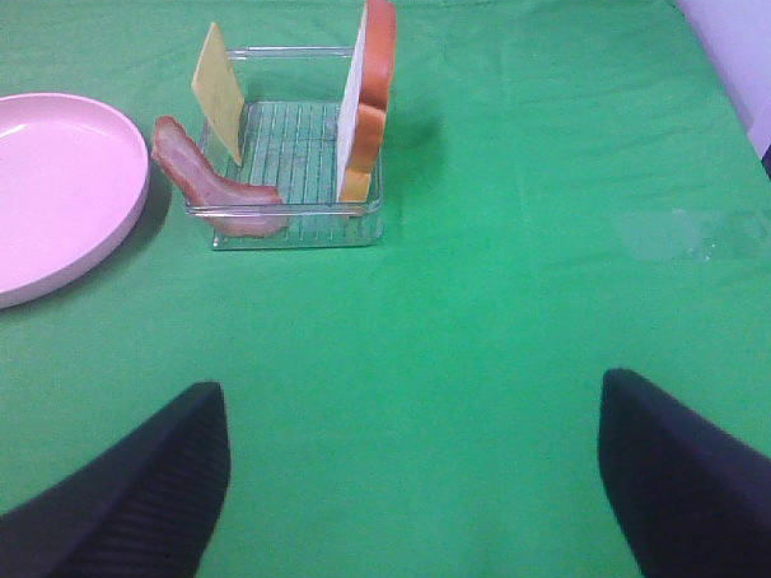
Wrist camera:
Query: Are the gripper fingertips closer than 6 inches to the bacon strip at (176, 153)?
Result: No
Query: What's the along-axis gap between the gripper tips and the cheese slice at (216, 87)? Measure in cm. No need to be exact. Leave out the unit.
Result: 41
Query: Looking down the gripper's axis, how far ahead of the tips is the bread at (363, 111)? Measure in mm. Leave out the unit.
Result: 317
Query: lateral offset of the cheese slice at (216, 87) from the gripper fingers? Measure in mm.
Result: left: 140
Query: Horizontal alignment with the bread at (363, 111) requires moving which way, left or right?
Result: left
